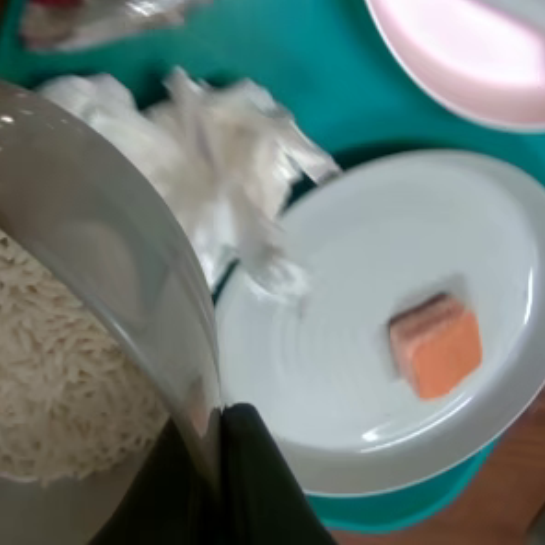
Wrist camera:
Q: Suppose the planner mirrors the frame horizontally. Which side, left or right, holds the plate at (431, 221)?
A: left
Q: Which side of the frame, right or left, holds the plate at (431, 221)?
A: right
